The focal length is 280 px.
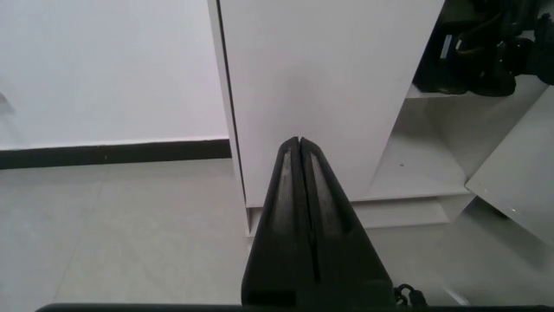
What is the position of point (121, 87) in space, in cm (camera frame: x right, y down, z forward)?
(-28.5, -13.5, 52.5)

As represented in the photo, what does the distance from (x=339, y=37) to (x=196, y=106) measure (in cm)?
37.1

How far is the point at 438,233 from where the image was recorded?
1.857ft

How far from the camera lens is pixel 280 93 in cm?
30.2

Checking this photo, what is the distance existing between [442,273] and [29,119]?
0.850 m

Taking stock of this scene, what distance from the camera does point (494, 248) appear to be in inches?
21.54

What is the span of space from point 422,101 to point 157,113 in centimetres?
54.8

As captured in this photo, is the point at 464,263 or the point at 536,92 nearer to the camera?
the point at 536,92

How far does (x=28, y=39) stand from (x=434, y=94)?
0.624 metres

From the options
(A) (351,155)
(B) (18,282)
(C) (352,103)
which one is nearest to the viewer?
(C) (352,103)

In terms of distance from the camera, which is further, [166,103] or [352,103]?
[166,103]

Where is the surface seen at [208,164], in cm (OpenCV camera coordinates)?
(-15.3, 1.0, 65.0)

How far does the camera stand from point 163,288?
0.488 m

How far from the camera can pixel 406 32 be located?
26.4 centimetres

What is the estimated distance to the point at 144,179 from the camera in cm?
62.3

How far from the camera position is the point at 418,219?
57.4 cm

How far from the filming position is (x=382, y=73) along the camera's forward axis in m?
0.295

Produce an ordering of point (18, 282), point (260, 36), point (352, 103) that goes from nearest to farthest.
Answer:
point (260, 36) → point (352, 103) → point (18, 282)

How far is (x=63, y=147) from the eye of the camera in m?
0.606

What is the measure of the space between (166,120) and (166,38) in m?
0.171

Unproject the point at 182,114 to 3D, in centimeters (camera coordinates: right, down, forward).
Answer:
(-18.8, -9.1, 57.6)

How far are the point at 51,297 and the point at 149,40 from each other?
18.32 inches

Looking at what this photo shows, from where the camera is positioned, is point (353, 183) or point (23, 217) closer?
point (353, 183)
